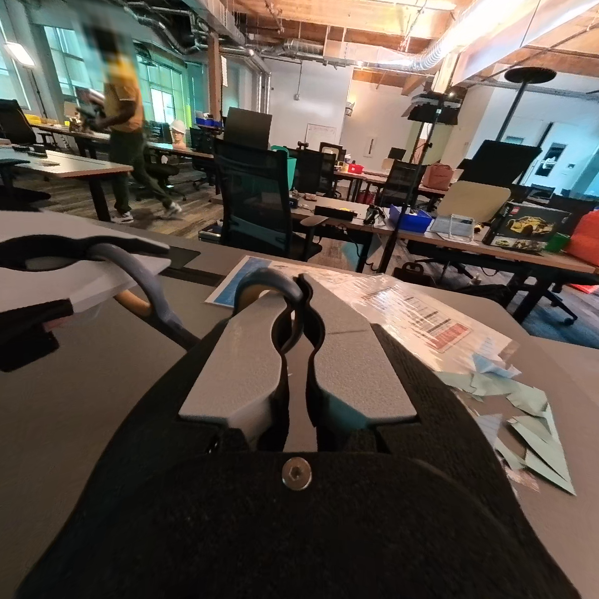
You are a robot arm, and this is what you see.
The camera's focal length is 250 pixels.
How do the surface at (70, 123) and the surface at (396, 231) compare, which is closer to the camera?
the surface at (396, 231)
Please tell me the depth of the surface at (31, 323) as seen from the camera.
0.4 ft
Is the surface at (82, 94) further back in the scene than the surface at (6, 75)?
no
Depth-wise, how much farther is the surface at (427, 166) than the surface at (330, 417)?
11.5 ft
